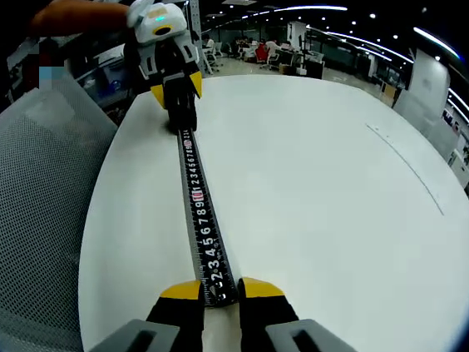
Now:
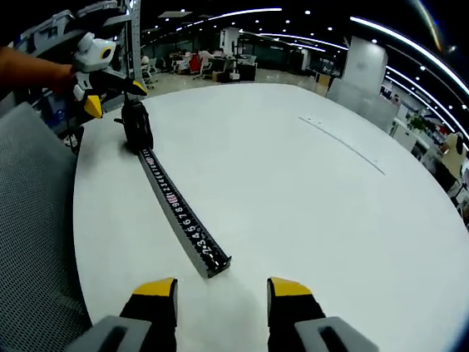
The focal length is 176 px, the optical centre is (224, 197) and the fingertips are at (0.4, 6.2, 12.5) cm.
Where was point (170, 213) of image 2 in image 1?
[189, 213]
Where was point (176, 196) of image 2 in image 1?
[203, 194]
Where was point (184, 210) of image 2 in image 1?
[207, 213]
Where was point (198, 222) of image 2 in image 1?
[218, 235]
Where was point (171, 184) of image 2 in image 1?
[203, 176]
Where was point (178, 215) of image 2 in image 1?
[197, 220]
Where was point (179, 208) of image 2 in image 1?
[202, 210]
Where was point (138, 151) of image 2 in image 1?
[178, 131]
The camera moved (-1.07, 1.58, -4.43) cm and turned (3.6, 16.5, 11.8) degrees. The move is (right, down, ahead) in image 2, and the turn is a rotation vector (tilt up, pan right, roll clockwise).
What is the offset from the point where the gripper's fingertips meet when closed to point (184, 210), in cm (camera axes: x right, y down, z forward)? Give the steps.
In image 1: (207, 213)
Lens distortion: small
Without the rotation = (207, 213) rotated by (-3.6, -16.5, -11.8) degrees = (158, 235)
Shift in x = 158 - 184 = -26 px
Pixels from centre = 158 - 224 = -66 px
Depth = (focal length · move right - pixels from centre · move ahead) / shift = (176 · (-1.07) - (-66) · (-4.43)) / (-26) = (-188.32 - 292.38) / (-26) = -480.7 / (-26) = 18.5 cm
Right of the camera = (x - centre x) · depth / focal length = (184 - 224) · 18.5 / 176 = -4.2 cm
Down from the camera = (y - centre y) · depth / focal length = (210 - 197) · 18.5 / 176 = 1.4 cm
Offset = (right, down, depth) - fingertips = (-4.2, 1.4, 18.5) - (0.4, 6.2, 12.5) = (-4.6, -4.8, 6.0) cm
Between the fingers? no
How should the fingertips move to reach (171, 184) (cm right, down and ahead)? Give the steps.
In image 1: (203, 176)
Lens distortion: small
Without the rotation = (203, 176) rotated by (-3.6, -16.5, -11.8) degrees = (146, 196)
Shift in x = 146 - 171 = -25 px
Pixels from centre = 146 - 224 = -78 px
Depth = (focal length · move right - pixels from centre · move ahead) / shift = (176 · (-1.07) - (-78) · (-4.43)) / (-25) = (-188.32 - 345.54) / (-25) = -533.86 / (-25) = 21.4 cm
Right of the camera ≈ -6.6 cm
Down from the camera ≈ -1.6 cm
Offset = (right, down, depth) - fingertips = (-6.6, -1.6, 21.4) - (0.4, 6.2, 12.5) = (-7.0, -7.8, 8.9) cm
Between the fingers? no
